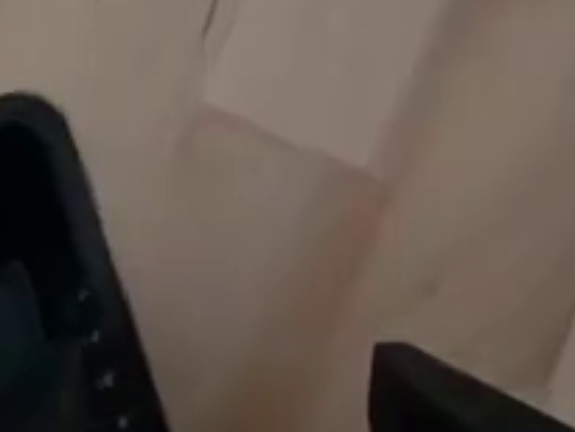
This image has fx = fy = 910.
Give me the range from the camera to point [21, 402]. Measure in centimeters.
8.3cm
Any idea how far point [321, 301] is from point [21, 402]? Measure in centimeters.
12.8cm
Along the viewing direction, how far away is point [192, 248]? Measure in centimeters.
20.5cm
How far from the camera would you say point [410, 161] is? Measure in centimeters.
21.7cm
Depth estimate for point [287, 85], please. Measure in centimeters.
21.6cm
distance from camera to point [242, 116]? Measure in centimeters.
21.3cm
Need depth of point [481, 18] from the camera. Measure in centimeters.
22.8cm
Estimate how far point [242, 116] lies from point [287, 85] in the physical scene. Measure in centimeters.
1.3cm
